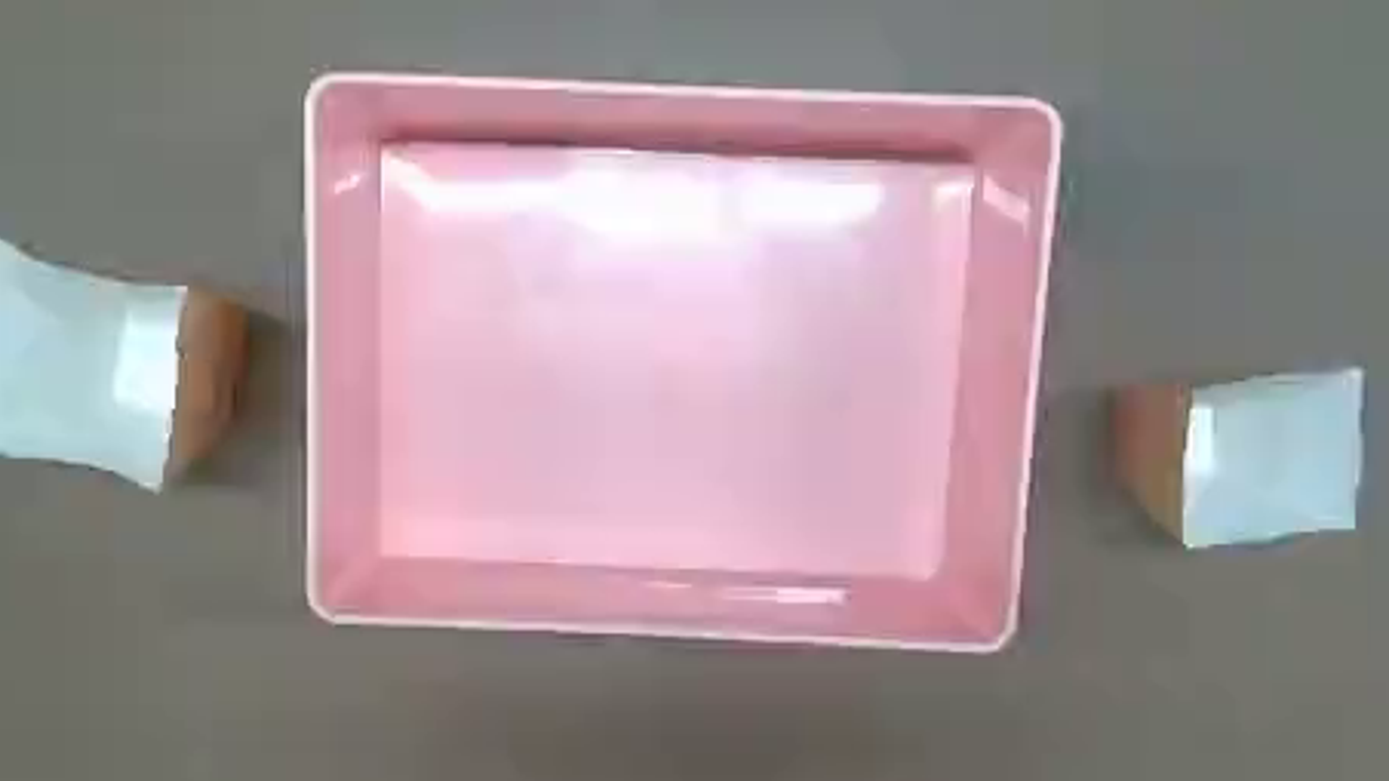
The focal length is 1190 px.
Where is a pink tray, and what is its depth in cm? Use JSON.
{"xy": [677, 355], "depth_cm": 61.6}
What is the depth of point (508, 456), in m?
0.629
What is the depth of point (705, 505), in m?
0.629
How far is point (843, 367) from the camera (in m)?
0.614
